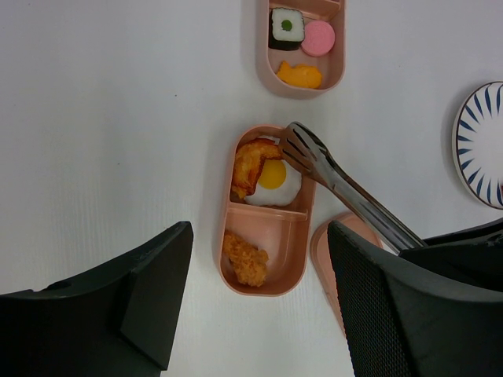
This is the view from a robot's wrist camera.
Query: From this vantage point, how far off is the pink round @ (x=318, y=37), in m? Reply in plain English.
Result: From where the picture was taken, the pink round @ (x=318, y=37) is about 0.379 m away.
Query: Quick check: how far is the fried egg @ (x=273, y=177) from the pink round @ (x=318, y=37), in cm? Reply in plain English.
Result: Going straight from the fried egg @ (x=273, y=177) to the pink round @ (x=318, y=37) covers 18.4 cm.
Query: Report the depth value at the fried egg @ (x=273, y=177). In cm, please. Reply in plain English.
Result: The fried egg @ (x=273, y=177) has a depth from the camera of 37.1 cm.
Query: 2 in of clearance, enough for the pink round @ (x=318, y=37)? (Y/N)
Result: Y
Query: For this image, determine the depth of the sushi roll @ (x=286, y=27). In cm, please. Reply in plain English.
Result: From the lens, the sushi roll @ (x=286, y=27) is about 36.2 cm away.
